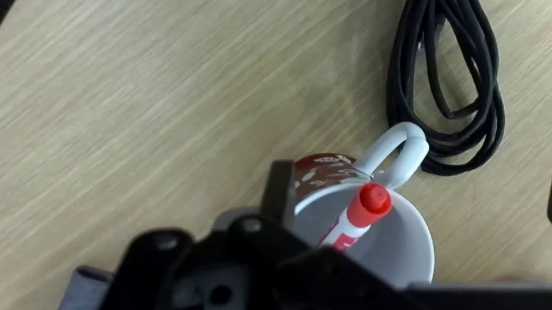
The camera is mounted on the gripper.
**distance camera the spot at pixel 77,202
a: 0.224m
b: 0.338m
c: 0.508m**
b: 0.338m

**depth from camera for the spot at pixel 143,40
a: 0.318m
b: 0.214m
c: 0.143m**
a: 0.318m

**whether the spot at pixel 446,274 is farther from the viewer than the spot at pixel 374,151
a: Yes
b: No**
a: Yes

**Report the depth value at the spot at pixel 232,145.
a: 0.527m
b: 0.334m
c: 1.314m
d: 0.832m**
b: 0.334m

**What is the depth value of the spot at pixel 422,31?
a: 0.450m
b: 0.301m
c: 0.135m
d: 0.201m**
b: 0.301m

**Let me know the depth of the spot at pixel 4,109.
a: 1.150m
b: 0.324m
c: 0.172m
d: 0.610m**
b: 0.324m

